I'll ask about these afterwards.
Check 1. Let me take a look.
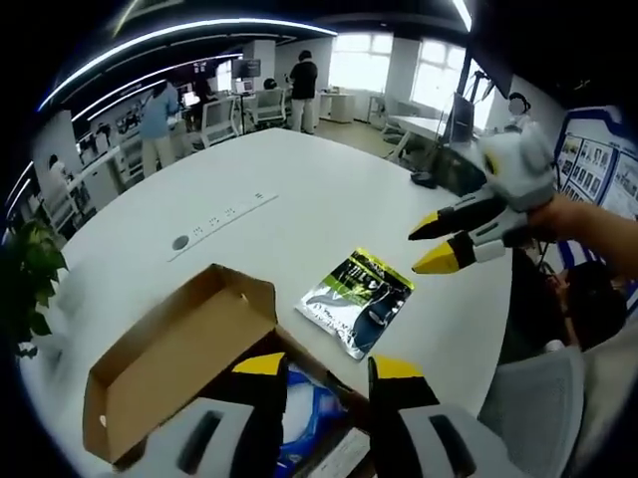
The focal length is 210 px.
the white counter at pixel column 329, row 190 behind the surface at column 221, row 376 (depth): 14.2 inches
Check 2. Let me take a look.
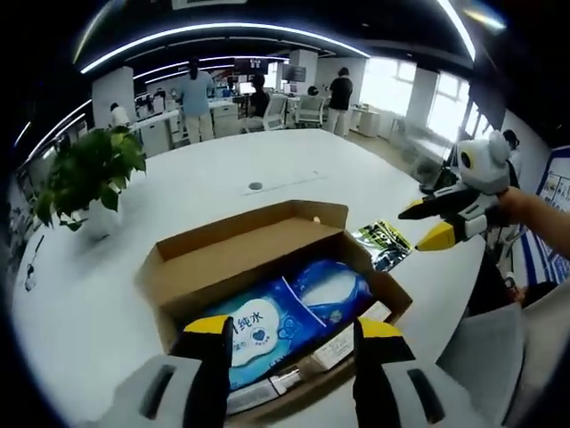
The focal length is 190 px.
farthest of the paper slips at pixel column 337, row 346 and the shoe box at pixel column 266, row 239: The shoe box
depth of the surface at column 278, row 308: 9.1 inches
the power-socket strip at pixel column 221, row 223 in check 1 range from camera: 15.7 inches
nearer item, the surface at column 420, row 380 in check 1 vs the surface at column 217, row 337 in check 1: The surface at column 420, row 380 in check 1
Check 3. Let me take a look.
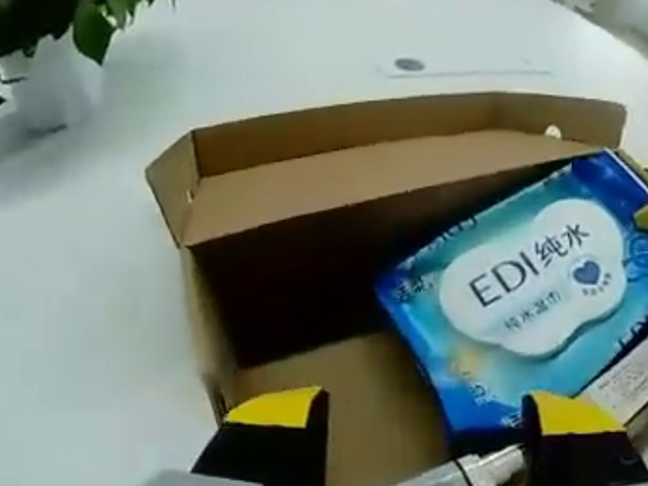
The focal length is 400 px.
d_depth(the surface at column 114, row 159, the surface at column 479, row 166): 5.9 inches
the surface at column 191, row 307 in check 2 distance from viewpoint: 7.9 inches
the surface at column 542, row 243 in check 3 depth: 7.3 inches
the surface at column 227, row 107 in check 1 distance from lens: 64.3 inches
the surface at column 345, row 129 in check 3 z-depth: 12.8 inches
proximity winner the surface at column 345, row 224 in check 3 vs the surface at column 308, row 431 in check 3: The surface at column 308, row 431 in check 3
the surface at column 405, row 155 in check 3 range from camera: 11.1 inches
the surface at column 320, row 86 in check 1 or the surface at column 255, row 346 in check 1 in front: The surface at column 255, row 346 in check 1
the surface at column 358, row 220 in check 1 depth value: 17.0 inches
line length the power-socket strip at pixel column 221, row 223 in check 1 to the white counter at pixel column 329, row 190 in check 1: 10.6 inches
